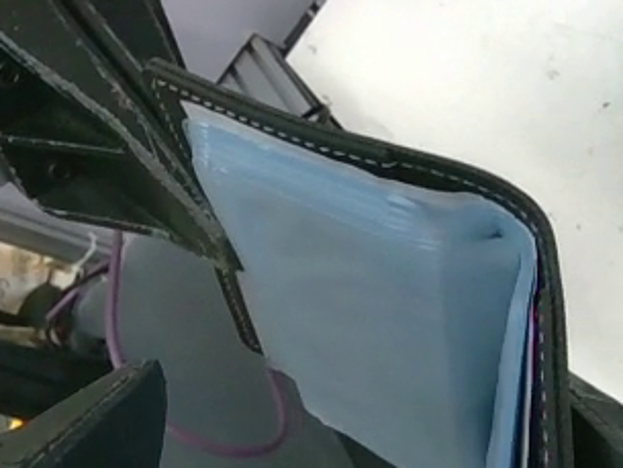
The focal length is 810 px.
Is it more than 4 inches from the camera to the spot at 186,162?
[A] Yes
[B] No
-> A
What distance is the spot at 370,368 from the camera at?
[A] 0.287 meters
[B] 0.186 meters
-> B
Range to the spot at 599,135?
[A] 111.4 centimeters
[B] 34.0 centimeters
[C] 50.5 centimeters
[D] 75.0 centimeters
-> C
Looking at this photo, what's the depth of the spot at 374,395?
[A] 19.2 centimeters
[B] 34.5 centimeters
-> A
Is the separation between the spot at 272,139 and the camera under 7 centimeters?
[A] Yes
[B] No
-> B
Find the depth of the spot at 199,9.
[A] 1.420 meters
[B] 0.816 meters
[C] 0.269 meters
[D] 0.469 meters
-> B
